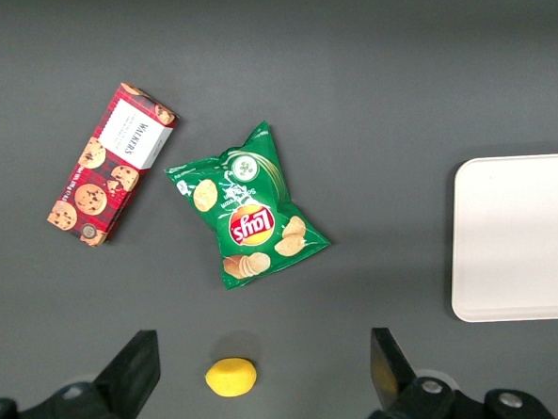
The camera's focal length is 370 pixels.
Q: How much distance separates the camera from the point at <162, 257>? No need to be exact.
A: 57 centimetres.
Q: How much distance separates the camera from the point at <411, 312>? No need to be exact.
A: 57 centimetres.
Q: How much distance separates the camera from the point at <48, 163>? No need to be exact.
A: 54 centimetres.
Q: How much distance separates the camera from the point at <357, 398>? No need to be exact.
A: 60 centimetres.
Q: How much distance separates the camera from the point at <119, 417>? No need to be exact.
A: 11 centimetres.
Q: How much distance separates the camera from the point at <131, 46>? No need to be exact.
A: 51 centimetres.
